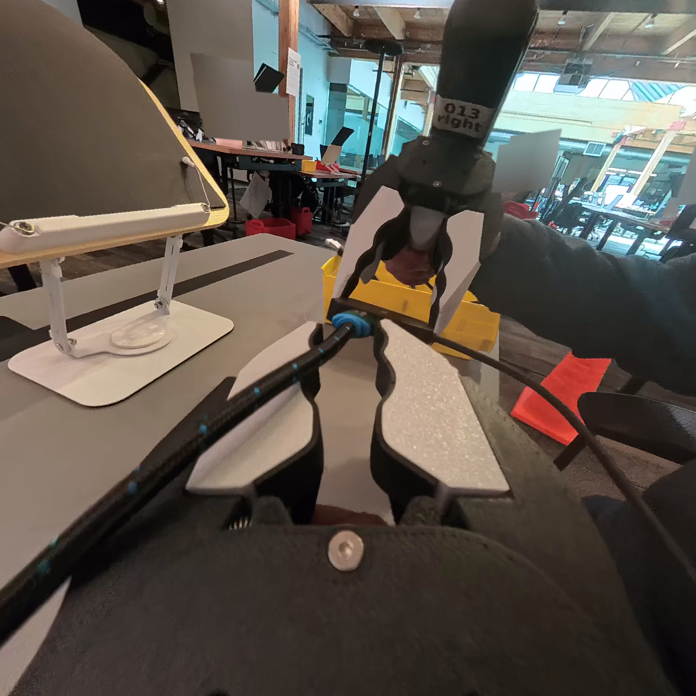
the spot at pixel <691, 589> depth:
7.1 inches
depth of the spot at pixel <545, 17>:
164.6 inches
range to the spot at pixel <571, 261>:
11.8 inches
closer one (the spot at pixel <178, 364>, the spot at pixel <473, 369>):
The spot at pixel <178, 364>
the spot at pixel <189, 355> depth:
15.8 inches
the spot at pixel <144, 465> distance from lens:
2.6 inches
the spot at pixel <178, 364> distance from the spot at pixel <691, 589>:
19.7 inches
